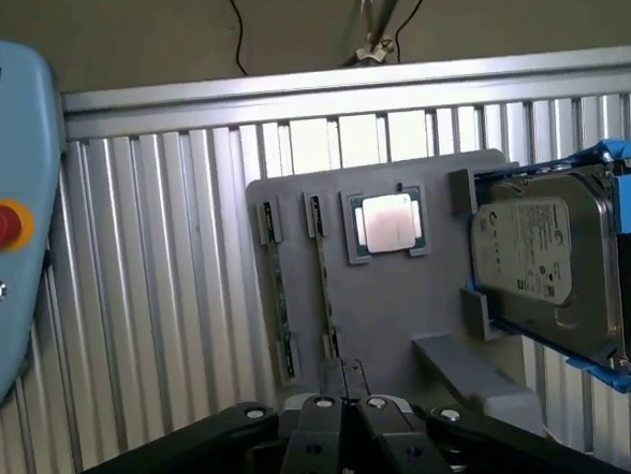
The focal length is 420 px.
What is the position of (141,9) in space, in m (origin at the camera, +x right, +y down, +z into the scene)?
(-0.477, -0.622, 1.149)

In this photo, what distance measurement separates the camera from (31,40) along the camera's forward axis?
1.148m

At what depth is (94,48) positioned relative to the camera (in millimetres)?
1151

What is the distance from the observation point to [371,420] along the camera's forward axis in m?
0.099

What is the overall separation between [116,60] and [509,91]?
1.131 m

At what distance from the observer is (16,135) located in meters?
0.290

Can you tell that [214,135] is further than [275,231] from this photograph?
Yes

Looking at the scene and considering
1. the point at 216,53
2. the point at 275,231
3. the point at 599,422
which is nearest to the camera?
the point at 275,231

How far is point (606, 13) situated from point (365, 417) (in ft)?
4.996

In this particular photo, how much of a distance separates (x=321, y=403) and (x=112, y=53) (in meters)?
1.303

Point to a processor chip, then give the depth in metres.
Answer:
(389,221), 0.325 metres

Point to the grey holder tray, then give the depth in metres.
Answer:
(413,310), 0.342 metres

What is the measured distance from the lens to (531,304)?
0.861 ft

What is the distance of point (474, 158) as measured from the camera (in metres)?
0.341

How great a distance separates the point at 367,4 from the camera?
45.79 inches

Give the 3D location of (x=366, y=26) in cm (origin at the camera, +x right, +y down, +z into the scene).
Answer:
(13.9, -57.4, 116.7)

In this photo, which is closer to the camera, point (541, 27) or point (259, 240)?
point (259, 240)

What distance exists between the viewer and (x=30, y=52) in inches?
11.34

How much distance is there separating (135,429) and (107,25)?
1171 millimetres
